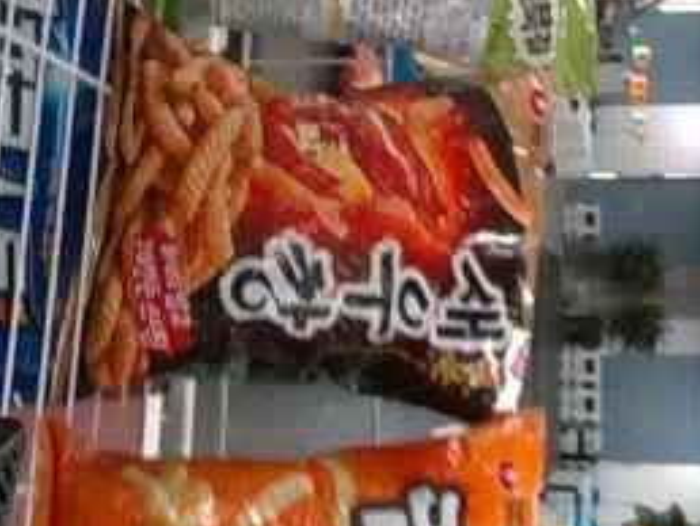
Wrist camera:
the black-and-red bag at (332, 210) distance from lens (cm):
44.0
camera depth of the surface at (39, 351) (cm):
49.3
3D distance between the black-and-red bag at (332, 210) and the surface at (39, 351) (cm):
15.3
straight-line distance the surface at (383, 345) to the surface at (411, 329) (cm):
1.4
